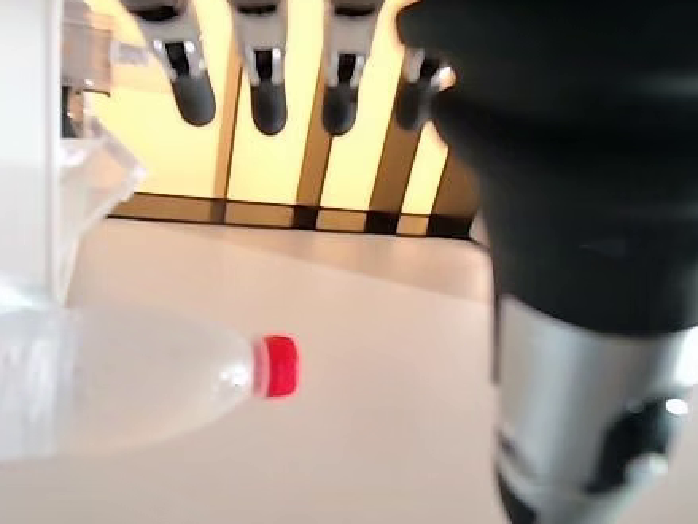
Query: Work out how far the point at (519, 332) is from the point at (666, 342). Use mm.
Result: around 18 mm
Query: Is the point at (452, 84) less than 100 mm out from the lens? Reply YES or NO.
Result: YES
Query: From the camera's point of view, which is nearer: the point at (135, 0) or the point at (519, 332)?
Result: the point at (519, 332)
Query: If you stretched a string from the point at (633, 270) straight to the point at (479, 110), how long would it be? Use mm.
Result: around 27 mm
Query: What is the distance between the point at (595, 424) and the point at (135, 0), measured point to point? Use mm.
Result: around 130 mm
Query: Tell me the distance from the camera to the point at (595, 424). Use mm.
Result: around 77 mm
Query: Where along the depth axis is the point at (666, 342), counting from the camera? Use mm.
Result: around 69 mm
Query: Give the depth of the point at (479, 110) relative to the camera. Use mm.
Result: around 64 mm
